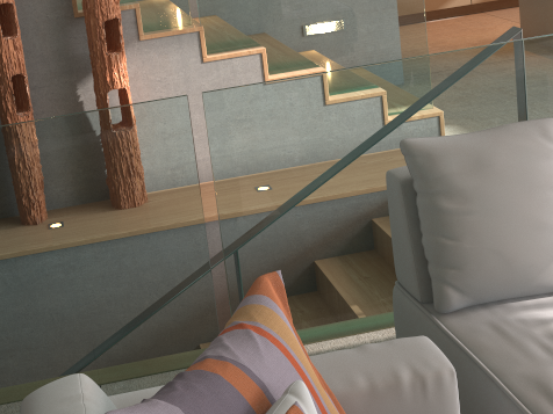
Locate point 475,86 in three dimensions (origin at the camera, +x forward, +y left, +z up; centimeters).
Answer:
(364, -69, 42)

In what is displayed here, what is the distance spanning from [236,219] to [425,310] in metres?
0.79

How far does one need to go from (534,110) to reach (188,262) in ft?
4.37

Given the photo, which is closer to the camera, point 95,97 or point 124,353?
point 124,353

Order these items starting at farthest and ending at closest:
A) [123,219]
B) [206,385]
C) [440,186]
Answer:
[123,219], [440,186], [206,385]

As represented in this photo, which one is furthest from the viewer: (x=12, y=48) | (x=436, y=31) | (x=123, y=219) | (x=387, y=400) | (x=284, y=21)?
(x=436, y=31)

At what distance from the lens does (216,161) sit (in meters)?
3.49

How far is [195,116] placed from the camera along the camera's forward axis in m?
5.53

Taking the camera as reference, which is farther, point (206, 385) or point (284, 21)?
point (284, 21)

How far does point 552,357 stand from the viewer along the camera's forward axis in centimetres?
272

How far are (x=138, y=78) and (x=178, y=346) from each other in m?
2.12

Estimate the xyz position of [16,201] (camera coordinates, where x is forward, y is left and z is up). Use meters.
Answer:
(3.36, 0.86, 0.02)

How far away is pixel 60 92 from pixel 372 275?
7.51ft

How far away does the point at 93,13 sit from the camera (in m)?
5.03

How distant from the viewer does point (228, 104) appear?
11.3 feet

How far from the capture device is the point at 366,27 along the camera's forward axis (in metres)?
5.70

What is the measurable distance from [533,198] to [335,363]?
2.96ft

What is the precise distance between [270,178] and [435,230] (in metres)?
0.76

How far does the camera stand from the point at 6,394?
3559mm

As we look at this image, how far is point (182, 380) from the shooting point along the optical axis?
192cm

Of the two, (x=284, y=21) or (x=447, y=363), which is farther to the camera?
(x=284, y=21)

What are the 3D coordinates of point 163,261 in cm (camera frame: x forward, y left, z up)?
(355, 39, -19)

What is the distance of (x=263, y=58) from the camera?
18.1 ft
